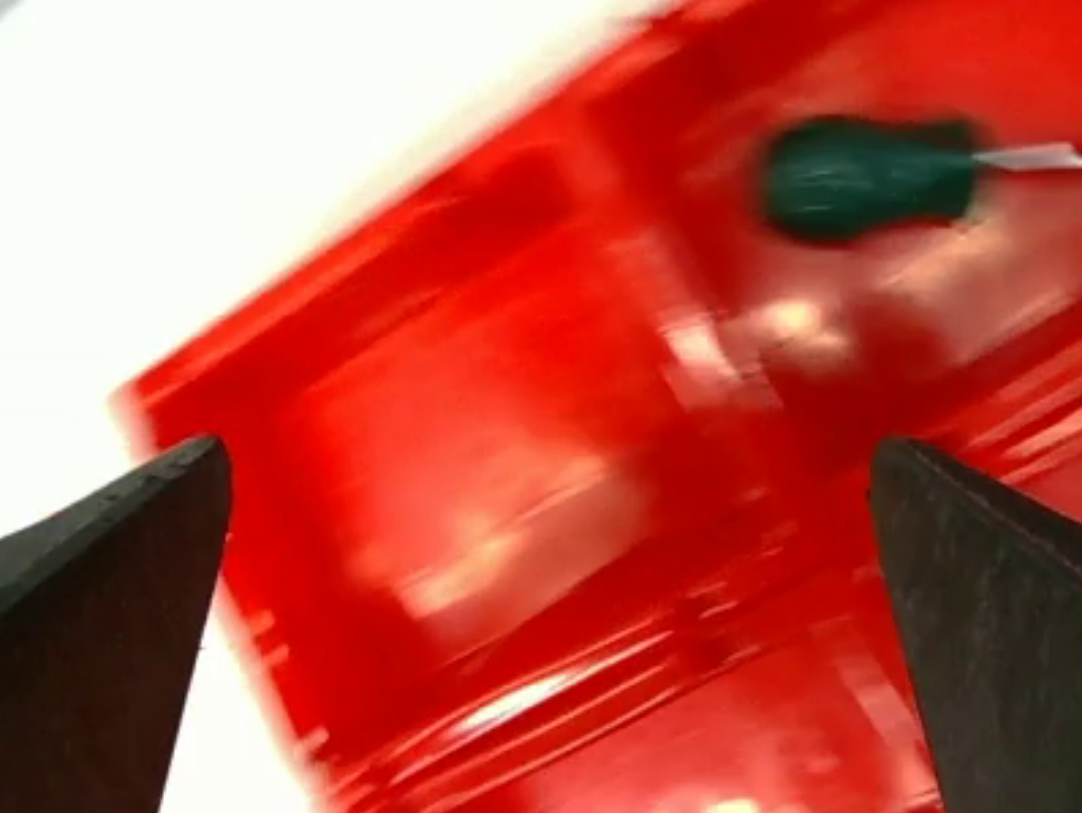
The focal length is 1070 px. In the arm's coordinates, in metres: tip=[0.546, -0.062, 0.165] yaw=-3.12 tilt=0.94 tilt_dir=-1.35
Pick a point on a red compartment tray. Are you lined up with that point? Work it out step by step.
Red compartment tray: at (490, 430)
Where the gripper would land if lowered vertically: (704, 418)
Gap right in the picture ≈ -0.066 m
Gap up in the picture ≈ -0.004 m
Picture right, in the arm's axes = (cos(yaw), sin(yaw)) = (cos(-3.12), sin(-3.12)) = (-1.000, -0.022)
Picture up, in the arm's axes = (-sin(yaw), cos(yaw)) = (0.022, -1.000)
Move = gap right × picture right + gap up × picture up = -0.066 × (-1.000, -0.022) + (-0.004) × (0.022, -1.000) = (0.066, 0.005) m
Goal = tip + move = (0.546, -0.062) + (0.066, 0.005) = (0.612, -0.057) m
Distance to move = √(0.066² + 0.005²) = 0.066 m
Lined up (within 0.02 m)? 0.066 ≥ 0.02, so no
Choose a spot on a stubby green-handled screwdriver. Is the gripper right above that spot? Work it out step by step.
Stubby green-handled screwdriver: at (871, 175)
Where the gripper would land if lowered vertically: (704, 418)
Gap right in the picture ≈ 0.050 m
Gap up in the picture ≈ 0.069 m
Picture right, in the arm's axes = (cos(yaw), sin(yaw)) = (cos(-3.12), sin(-3.12)) = (-1.000, -0.022)
Picture up, in the arm's axes = (-sin(yaw), cos(yaw)) = (0.022, -1.000)
Move = gap right × picture right + gap up × picture up = 0.050 × (-1.000, -0.022) + 0.069 × (0.022, -1.000) = (-0.048, -0.070) m
Goal = tip + move = (0.546, -0.062) + (-0.048, -0.070) = (0.498, -0.132) m
Distance to move = √((-0.048)² + (-0.070)²) = 0.085 m
Lined up (within 0.02 m)? 0.085 ≥ 0.02, so no
